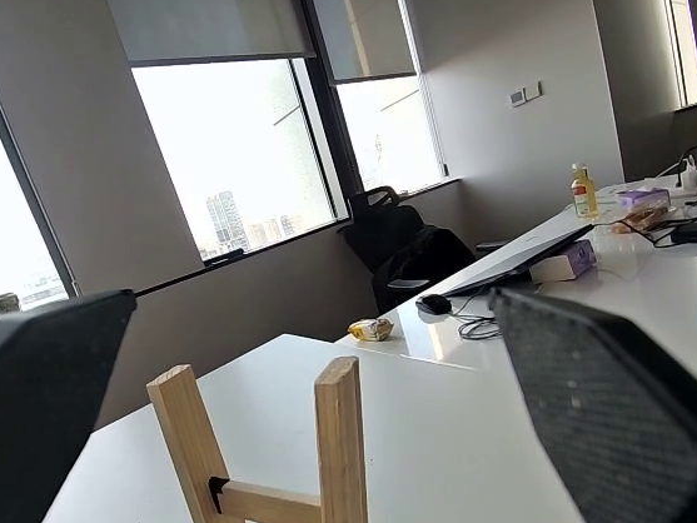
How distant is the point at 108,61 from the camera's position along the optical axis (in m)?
1.40

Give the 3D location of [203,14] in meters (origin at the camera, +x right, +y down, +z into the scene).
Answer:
(-0.657, -1.116, 1.725)

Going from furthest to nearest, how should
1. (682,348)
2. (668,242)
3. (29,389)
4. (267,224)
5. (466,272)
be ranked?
1. (267,224)
2. (466,272)
3. (668,242)
4. (682,348)
5. (29,389)

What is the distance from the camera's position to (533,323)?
0.252 feet

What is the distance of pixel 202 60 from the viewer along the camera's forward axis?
1.72 m

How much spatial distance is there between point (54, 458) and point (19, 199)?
1.70 m

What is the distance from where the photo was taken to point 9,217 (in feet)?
4.22

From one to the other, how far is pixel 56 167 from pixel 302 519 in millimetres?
1574

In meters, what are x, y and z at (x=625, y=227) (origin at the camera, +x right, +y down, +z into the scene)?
(0.739, -0.090, 1.082)

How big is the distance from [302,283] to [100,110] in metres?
1.04

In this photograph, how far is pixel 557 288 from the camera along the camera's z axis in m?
0.86

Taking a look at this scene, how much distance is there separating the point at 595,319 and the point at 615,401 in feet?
0.04

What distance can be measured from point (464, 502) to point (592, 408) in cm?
39.8

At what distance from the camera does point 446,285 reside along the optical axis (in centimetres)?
108.1

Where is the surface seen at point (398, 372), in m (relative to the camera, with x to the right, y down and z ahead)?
(0.090, 0.201, 0.687)

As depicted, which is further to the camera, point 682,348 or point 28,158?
point 28,158

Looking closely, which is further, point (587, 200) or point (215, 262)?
point (215, 262)

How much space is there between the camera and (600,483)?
0.06 m

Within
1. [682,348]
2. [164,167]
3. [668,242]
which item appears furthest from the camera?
[164,167]

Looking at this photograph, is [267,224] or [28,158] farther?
[267,224]

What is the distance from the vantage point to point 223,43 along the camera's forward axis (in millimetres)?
1776

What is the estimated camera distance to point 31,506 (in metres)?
0.06

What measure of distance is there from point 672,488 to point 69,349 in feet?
0.31
